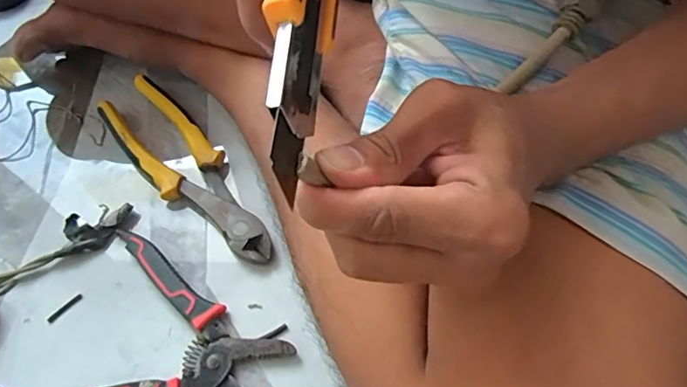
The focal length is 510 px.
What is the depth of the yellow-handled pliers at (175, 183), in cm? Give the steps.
Edges: (107, 100), (259, 264)
True size across the view ~ 17.7 cm
Size in the image = sqrt((259 - 107)**2 + (264 - 100)**2) = 224 px
Depth = focal length * true size / size in the image = 510 * 17.7 / 224 = 40.3 cm
